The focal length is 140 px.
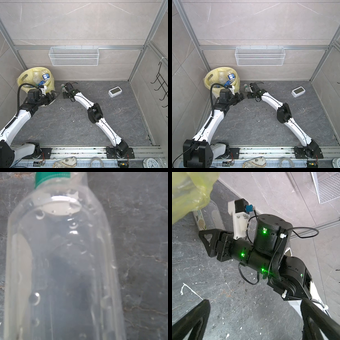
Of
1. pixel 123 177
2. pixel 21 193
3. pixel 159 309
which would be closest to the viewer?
pixel 159 309

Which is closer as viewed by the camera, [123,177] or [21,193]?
[123,177]

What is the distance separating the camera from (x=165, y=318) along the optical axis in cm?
9.7

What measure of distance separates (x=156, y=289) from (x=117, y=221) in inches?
2.31

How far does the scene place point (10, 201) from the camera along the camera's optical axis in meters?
0.153

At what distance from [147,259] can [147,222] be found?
0.092 feet

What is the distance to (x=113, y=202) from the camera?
125 millimetres

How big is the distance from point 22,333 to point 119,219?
0.105 meters

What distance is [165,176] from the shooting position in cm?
12.1

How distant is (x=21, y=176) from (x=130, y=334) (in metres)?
0.188

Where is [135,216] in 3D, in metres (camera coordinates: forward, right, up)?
(0.118, 0.042, 0.031)

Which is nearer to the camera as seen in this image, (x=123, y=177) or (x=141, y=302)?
(x=141, y=302)

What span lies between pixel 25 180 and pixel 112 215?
0.110 meters

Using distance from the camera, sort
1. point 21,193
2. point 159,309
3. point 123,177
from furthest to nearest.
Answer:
point 21,193, point 123,177, point 159,309

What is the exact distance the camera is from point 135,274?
108 mm

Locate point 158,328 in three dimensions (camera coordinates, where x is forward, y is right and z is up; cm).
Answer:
(9.7, 5.0, -4.7)

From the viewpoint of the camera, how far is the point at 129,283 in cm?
10.7

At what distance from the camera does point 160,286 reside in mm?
102

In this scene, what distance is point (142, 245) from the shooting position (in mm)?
112

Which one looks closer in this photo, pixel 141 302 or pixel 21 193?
pixel 141 302

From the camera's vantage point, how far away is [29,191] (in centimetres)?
15.0

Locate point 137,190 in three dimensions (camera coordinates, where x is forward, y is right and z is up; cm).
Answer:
(12.3, 4.5, 5.3)
